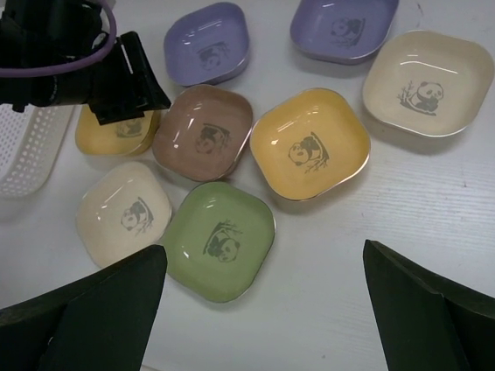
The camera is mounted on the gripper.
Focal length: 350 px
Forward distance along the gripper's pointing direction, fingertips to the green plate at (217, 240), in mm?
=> 189 mm
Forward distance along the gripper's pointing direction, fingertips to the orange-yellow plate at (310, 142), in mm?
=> 297 mm
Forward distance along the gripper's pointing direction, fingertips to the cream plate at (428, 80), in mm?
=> 345 mm
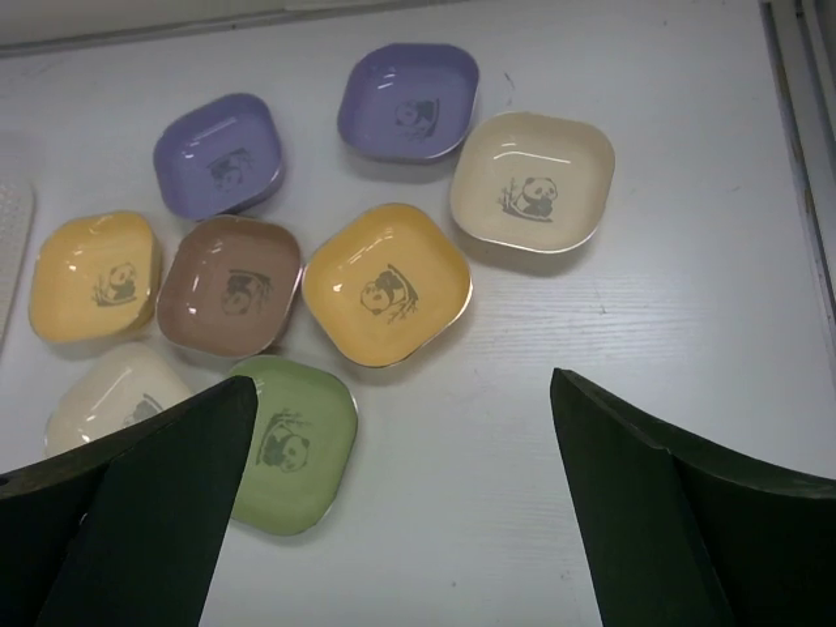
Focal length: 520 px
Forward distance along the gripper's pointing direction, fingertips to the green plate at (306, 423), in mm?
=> 151 mm
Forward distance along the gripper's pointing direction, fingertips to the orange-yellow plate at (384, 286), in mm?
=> 268 mm
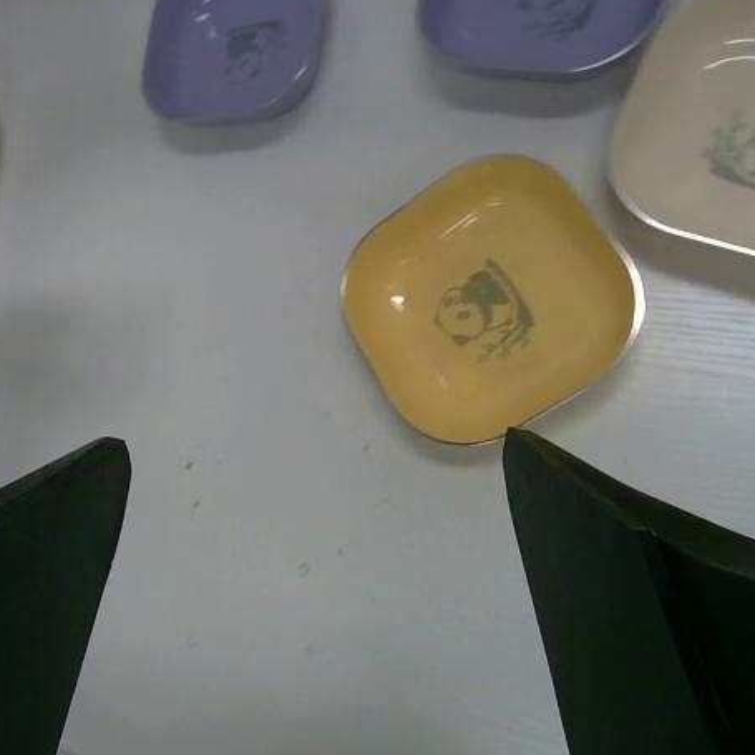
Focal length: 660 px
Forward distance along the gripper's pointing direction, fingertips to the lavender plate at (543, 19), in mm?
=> 338 mm
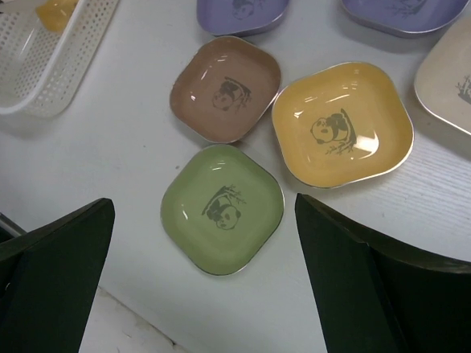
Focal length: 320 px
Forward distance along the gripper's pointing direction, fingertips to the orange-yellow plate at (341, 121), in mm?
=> 211 mm
